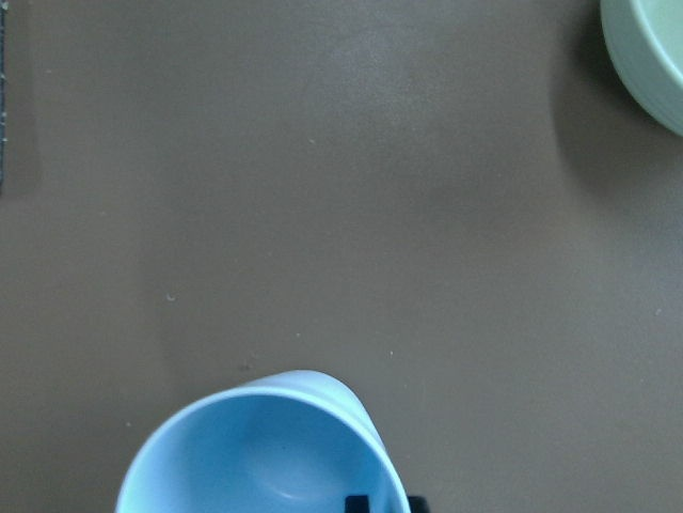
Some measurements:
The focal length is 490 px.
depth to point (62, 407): 213 millimeters
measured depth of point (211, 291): 215 millimeters
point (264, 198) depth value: 217 millimeters
